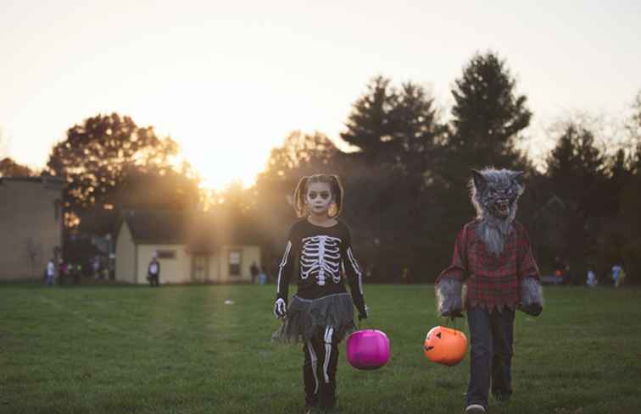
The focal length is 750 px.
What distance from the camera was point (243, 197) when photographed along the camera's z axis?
248 ft

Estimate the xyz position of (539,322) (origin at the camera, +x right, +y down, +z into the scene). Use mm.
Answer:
(5079, 2672, 17312)

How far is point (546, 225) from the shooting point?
5353cm

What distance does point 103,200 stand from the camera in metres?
75.6

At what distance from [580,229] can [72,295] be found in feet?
134

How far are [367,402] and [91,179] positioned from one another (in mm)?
73352

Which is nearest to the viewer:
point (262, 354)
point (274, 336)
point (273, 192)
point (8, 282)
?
point (274, 336)

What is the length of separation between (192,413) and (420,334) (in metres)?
7.91

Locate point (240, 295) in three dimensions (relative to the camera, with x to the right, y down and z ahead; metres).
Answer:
(-3.30, 3.67, 30.80)

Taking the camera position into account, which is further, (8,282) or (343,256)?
(8,282)

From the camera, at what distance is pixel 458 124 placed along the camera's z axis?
162 feet

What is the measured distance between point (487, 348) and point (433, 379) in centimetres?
205

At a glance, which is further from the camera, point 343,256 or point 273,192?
point 273,192

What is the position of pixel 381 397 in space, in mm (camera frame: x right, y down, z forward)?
(655, 2033, 7961)

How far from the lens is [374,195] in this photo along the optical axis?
2319 inches

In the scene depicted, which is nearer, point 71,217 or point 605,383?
point 605,383

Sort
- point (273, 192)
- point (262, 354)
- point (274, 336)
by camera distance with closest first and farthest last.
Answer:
point (274, 336) → point (262, 354) → point (273, 192)

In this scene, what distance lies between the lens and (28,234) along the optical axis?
55.8m

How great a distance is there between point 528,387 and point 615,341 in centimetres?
517

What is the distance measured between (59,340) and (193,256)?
4572 centimetres

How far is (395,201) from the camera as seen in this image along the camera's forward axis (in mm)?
60312

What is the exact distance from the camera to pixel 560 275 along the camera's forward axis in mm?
52375

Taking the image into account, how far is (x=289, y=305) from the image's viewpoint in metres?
7.45
